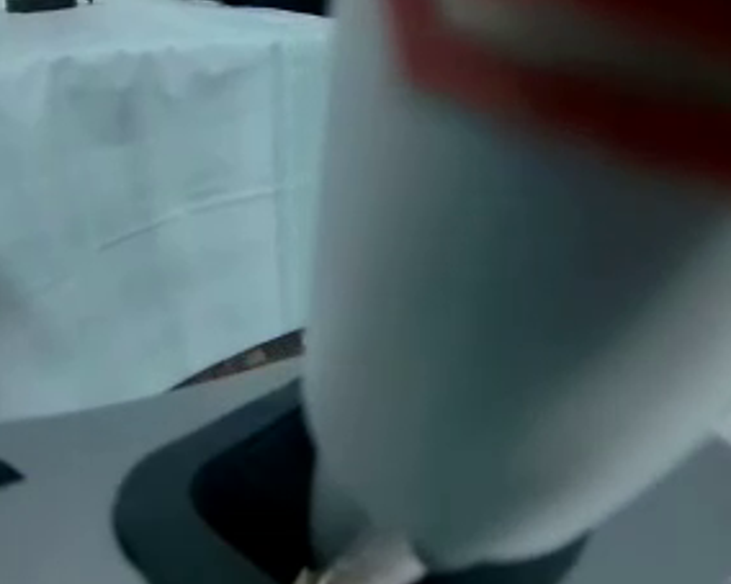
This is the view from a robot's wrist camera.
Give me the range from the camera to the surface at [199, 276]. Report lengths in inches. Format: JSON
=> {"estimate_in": 17.1}
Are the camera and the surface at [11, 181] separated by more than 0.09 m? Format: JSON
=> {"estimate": true}
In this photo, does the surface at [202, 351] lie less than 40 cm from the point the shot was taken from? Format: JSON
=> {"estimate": false}
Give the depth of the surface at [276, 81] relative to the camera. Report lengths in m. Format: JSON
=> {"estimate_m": 0.330}
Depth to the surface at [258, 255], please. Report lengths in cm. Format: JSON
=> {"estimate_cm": 46.8}
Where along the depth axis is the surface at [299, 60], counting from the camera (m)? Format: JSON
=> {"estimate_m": 0.330}
